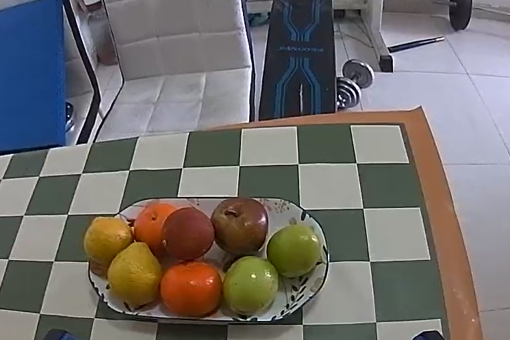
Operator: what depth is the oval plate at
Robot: 44.2 cm
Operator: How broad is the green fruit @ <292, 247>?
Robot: 5.4 cm
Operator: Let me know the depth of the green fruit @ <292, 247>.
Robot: 42.4 cm
